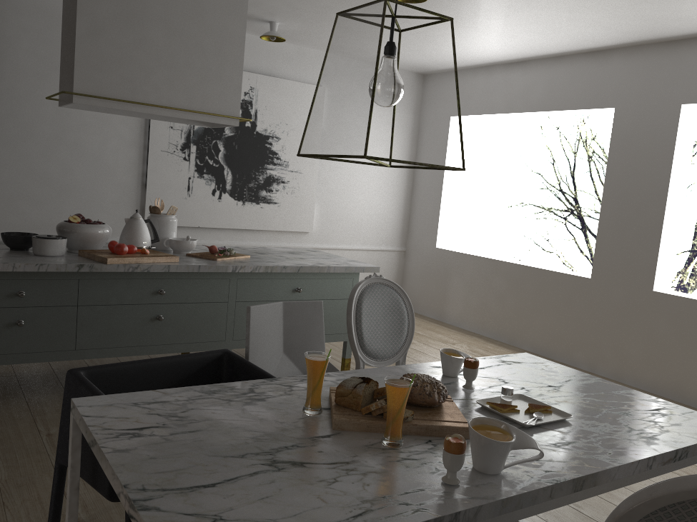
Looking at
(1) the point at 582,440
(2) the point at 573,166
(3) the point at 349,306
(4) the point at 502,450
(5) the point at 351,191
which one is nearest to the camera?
(4) the point at 502,450

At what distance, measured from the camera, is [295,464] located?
1.40 metres

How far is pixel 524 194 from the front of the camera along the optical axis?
229 inches

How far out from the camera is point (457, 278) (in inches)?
233

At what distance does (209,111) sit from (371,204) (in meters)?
2.87

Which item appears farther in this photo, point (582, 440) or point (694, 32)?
point (694, 32)

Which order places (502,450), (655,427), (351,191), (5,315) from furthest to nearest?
1. (351,191)
2. (5,315)
3. (655,427)
4. (502,450)

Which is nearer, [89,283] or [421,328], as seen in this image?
[89,283]

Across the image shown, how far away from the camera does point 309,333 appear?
8.17 ft

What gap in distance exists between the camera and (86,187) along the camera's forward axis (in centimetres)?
475

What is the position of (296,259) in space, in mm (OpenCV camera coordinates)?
(-321, -9, 3895)

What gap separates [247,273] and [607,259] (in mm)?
2695

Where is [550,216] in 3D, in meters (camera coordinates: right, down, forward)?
(1.77, -0.39, 5.57)

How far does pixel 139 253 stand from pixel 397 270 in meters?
3.64

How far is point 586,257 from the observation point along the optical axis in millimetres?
5259

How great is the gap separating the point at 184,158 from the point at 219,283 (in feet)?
6.51

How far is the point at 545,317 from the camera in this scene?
5097 millimetres

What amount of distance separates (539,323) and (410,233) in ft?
5.96

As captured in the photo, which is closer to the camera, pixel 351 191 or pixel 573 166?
pixel 573 166

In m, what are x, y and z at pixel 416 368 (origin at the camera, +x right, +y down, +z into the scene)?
(0.24, 0.38, 2.26)

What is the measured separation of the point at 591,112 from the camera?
494cm

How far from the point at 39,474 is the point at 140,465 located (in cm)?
137

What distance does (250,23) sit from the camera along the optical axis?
489 cm
